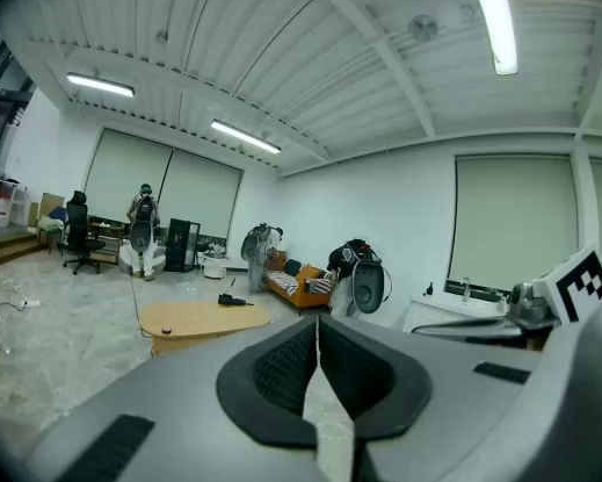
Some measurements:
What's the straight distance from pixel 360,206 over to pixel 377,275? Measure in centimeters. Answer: 153.0
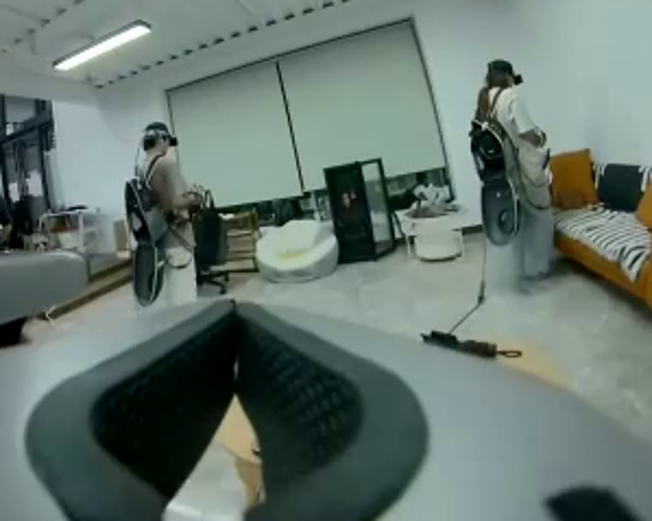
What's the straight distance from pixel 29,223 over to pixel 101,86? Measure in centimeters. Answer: 268.3
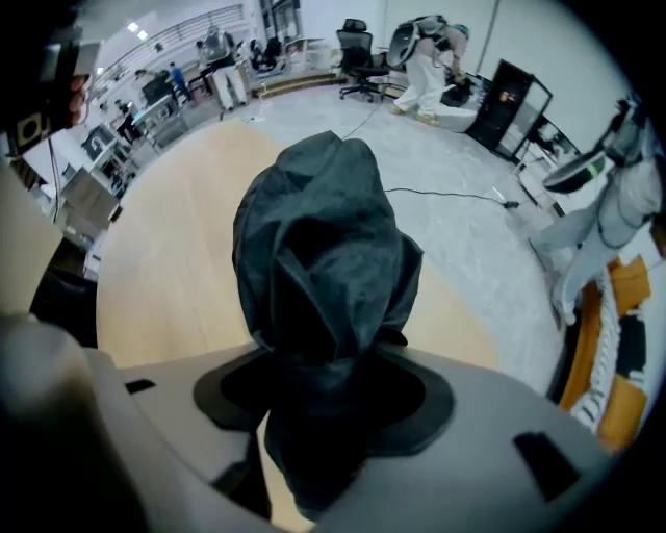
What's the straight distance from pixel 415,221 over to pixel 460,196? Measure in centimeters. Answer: 44.9
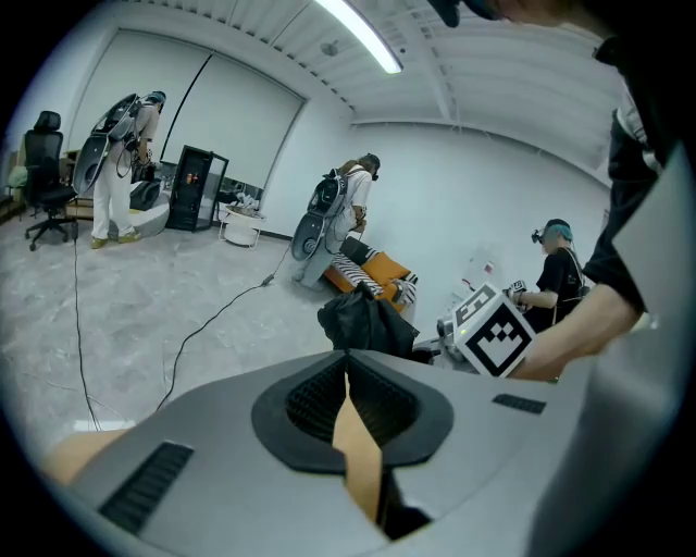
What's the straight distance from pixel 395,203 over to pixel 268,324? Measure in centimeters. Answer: 208.6
